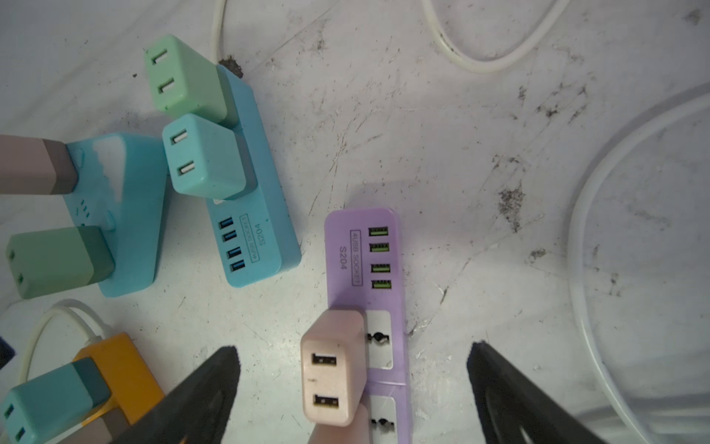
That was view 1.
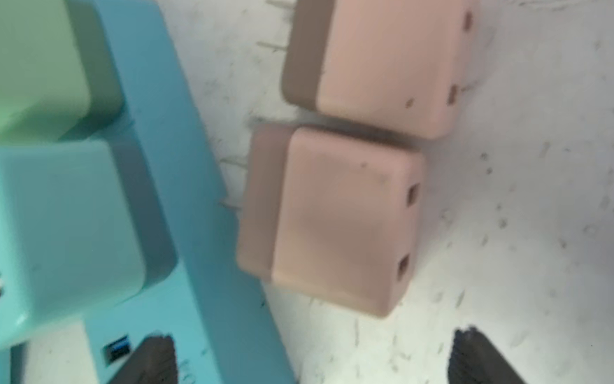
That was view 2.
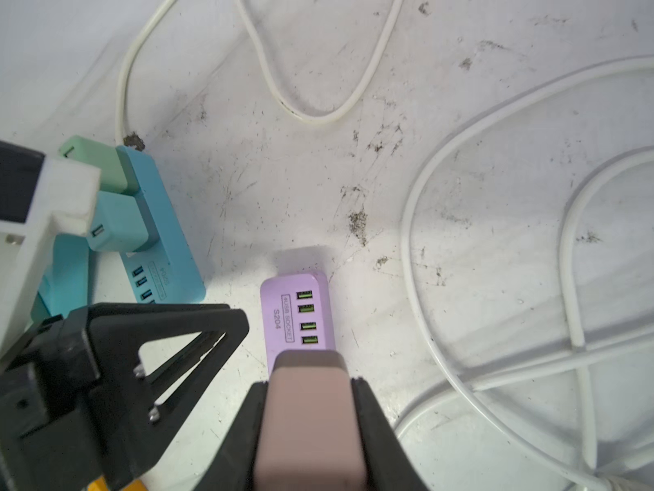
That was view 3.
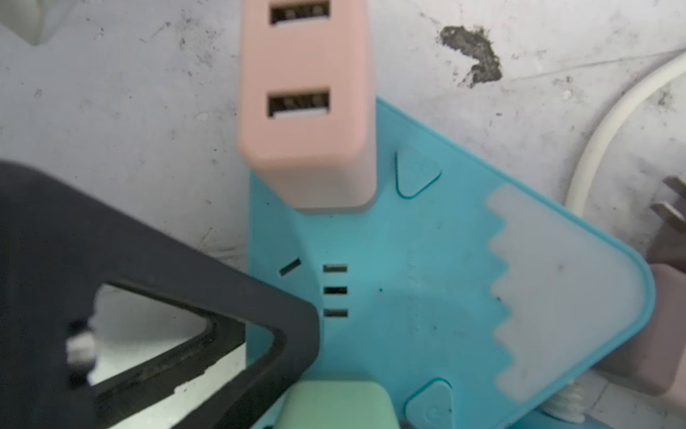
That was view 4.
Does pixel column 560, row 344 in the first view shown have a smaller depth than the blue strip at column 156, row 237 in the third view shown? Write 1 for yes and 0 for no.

1

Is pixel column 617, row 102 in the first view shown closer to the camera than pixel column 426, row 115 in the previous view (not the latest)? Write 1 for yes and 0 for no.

1

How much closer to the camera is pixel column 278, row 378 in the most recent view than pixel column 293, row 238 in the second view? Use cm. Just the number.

4.3

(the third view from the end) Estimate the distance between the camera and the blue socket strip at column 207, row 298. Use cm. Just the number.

14.8

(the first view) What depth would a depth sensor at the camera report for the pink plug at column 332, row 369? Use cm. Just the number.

11.8

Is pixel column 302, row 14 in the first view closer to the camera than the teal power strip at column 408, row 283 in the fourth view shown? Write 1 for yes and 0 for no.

0

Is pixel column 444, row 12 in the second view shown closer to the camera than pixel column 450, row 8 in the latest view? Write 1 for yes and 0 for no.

1

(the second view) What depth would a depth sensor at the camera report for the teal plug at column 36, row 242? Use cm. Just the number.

11.1

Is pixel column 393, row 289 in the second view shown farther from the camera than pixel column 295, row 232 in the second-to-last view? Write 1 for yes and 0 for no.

0

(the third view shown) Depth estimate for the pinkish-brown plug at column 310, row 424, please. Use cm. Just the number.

7.2

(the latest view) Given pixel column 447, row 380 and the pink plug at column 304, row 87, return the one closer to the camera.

pink plug at column 304, row 87

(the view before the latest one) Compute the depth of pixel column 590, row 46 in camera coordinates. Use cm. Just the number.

20.4

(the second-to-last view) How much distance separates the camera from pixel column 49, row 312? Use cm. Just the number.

25.6

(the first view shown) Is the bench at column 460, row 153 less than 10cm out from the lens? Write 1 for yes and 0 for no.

0

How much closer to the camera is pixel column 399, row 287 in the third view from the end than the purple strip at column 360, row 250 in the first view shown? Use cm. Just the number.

3.4

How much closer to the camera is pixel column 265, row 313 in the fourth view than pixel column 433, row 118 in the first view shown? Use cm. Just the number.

9.8

